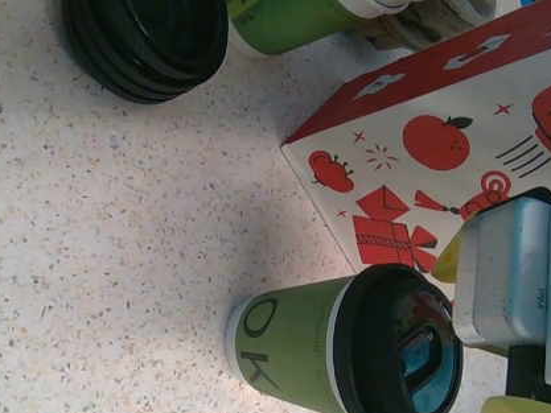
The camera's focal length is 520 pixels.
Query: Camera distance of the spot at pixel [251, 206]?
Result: Approx. 357 mm.
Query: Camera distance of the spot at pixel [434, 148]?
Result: Approx. 320 mm.
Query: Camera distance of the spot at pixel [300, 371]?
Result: Approx. 260 mm.
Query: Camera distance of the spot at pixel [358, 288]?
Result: Approx. 251 mm.
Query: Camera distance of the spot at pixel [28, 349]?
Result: Approx. 239 mm.
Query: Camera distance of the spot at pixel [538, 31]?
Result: Approx. 293 mm.
